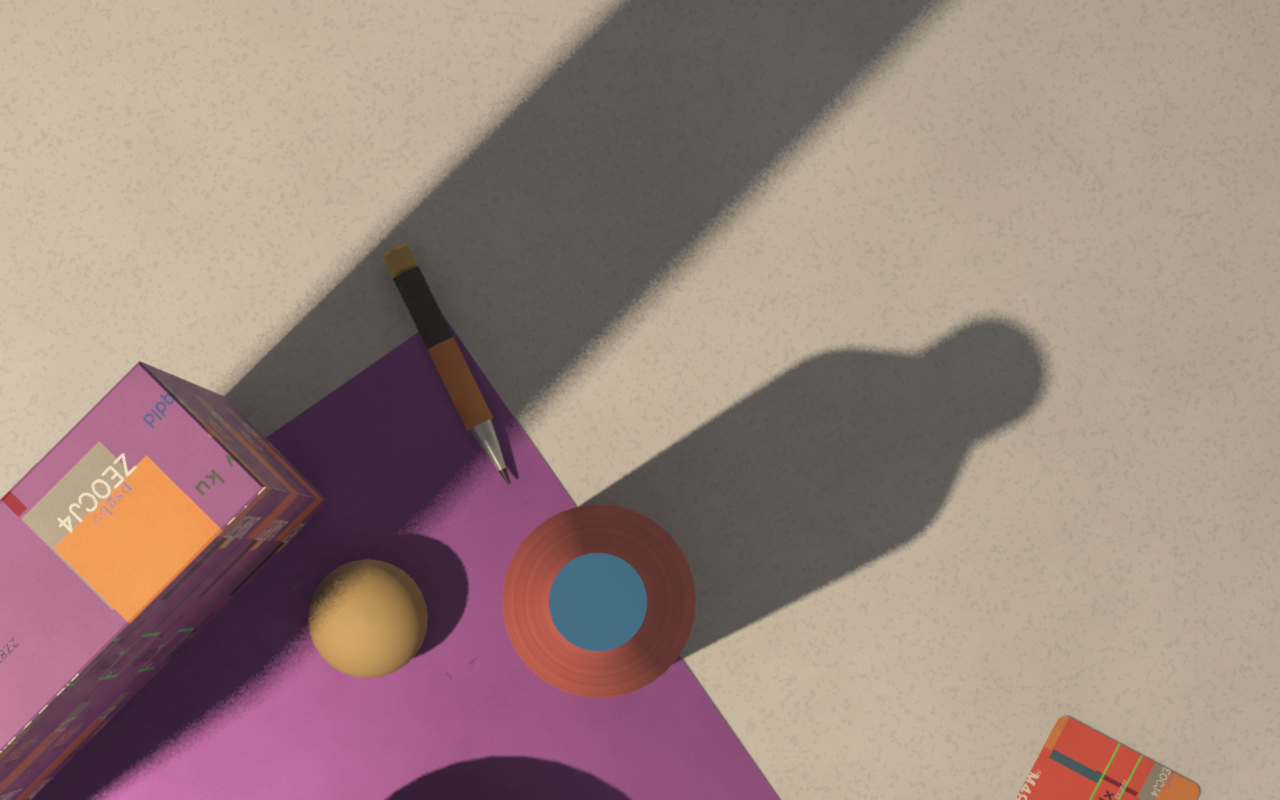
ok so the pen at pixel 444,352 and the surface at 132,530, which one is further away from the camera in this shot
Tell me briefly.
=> Looks like the pen at pixel 444,352.
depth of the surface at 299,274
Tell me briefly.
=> 1.74 m, roughly.
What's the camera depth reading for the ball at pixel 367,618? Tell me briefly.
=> The depth is 1.70 m.
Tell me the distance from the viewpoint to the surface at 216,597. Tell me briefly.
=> 1.67 m, roughly.
